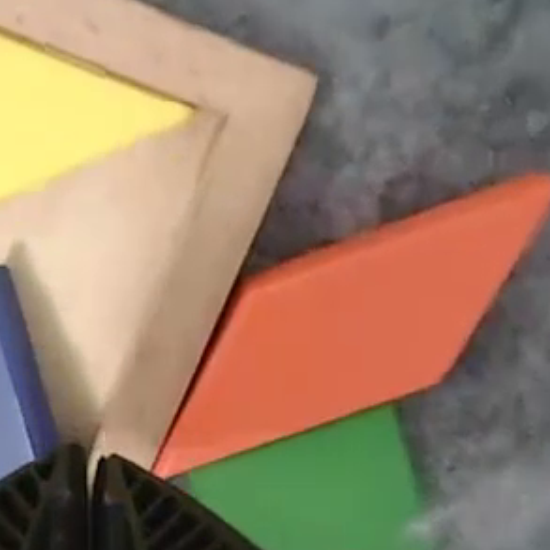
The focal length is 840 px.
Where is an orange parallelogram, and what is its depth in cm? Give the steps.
Position in the image: (357, 323)
Endpoints: (330, 247), (386, 400)
Size in the image = sqrt((386 - 330)^2 + (400 - 247)^2) = 163 px
Physical size: about 2.6 cm
Depth = focal length * physical size / size in the image = 840 * 2.6 / 163 = 13.4 cm
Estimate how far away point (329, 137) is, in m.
0.129
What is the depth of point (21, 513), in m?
0.108
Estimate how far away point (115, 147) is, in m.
0.120
